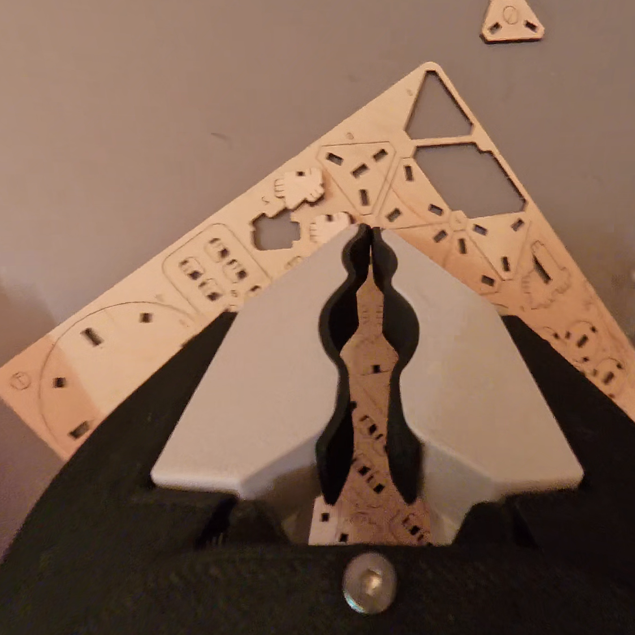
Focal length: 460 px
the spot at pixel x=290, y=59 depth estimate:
6.3 inches
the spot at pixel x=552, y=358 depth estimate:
3.2 inches
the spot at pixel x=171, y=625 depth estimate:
2.1 inches
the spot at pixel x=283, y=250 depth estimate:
6.4 inches
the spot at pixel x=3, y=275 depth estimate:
6.0 inches
